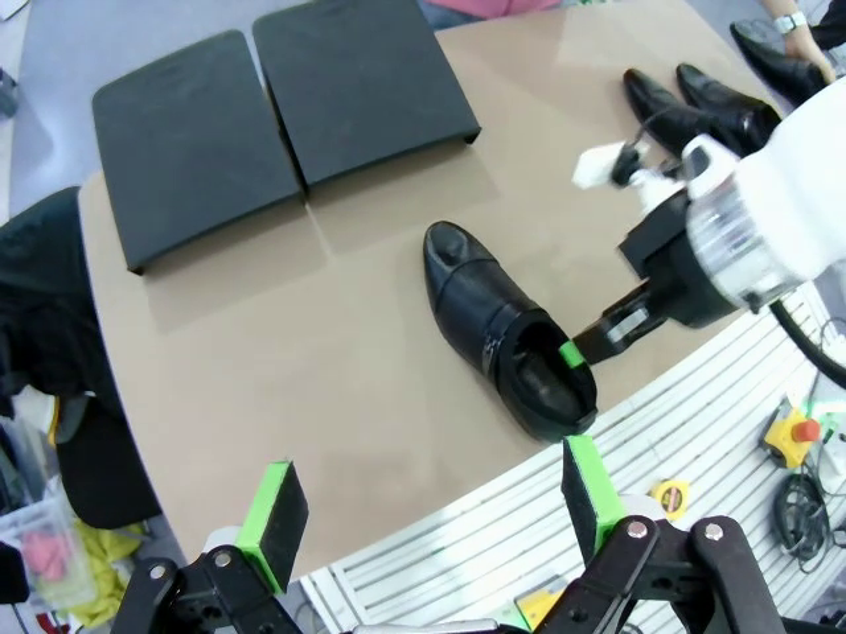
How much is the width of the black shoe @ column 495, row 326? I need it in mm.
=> 90 millimetres
